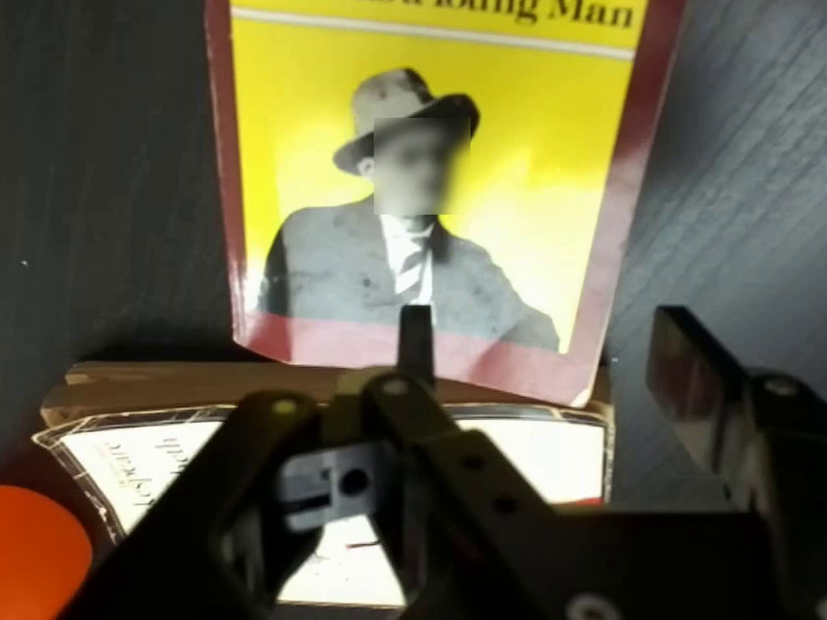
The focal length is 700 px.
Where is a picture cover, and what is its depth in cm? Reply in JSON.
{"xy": [443, 57], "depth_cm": 15.5}
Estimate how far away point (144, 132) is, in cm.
19.1
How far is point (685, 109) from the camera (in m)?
0.171
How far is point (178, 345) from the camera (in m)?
0.229
